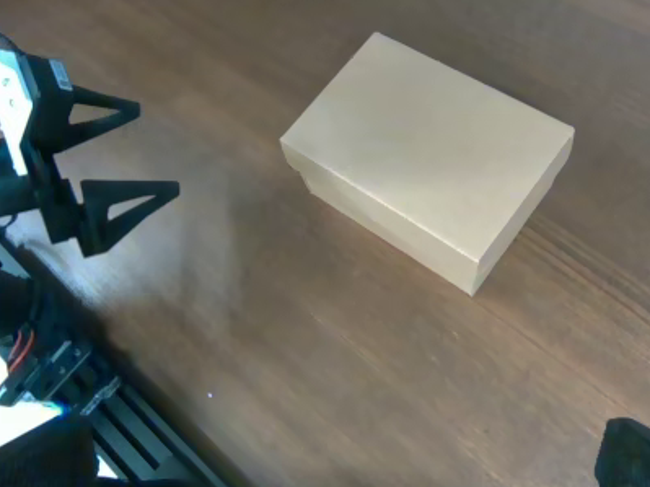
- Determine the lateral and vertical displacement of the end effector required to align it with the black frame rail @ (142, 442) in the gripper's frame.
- You'd move 18.2 cm left and 27.5 cm down.
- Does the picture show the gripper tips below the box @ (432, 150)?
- Yes.
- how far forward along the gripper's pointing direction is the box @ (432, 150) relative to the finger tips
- I'd say 34.3 cm.
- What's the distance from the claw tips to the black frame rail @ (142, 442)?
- Something like 42.8 cm.
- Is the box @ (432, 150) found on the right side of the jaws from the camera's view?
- Yes.
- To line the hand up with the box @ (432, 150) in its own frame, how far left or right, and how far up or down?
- The gripper should go 6.4 cm right and 3.5 cm down.
